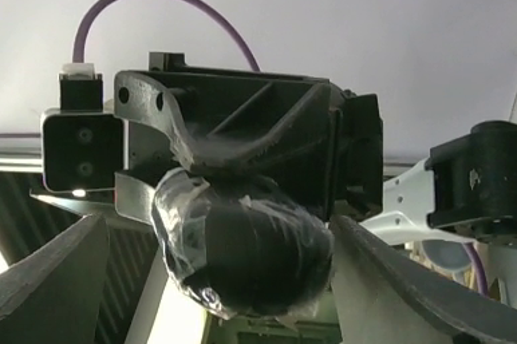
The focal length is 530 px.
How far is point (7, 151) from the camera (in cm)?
92.0
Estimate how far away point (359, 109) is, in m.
0.359
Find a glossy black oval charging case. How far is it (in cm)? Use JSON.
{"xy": [243, 245], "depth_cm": 11.0}
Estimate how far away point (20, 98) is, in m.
0.855
